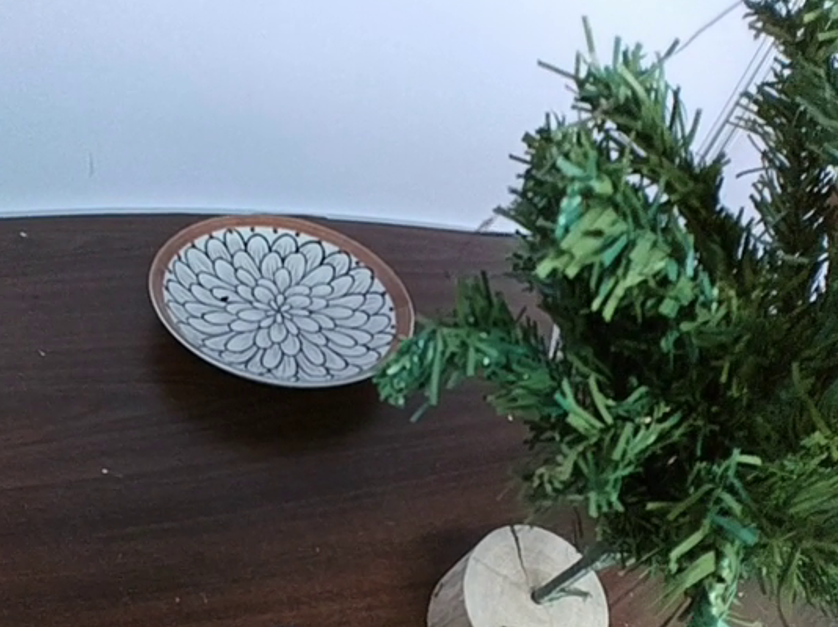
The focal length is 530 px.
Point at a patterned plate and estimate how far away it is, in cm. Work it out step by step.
Location: (280, 301)
Endpoints: (149, 275), (411, 327)
Size in pixels = sqrt((411 - 149)^2 + (327 - 275)^2) = 267 px
Actual size ≈ 20.3 cm
Distance from the camera = focal length * actual size / size in pixels = 530 * 20.3 / 267 = 40.3 cm
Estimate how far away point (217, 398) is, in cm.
34.5
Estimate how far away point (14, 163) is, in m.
0.389
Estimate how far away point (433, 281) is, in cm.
54.0
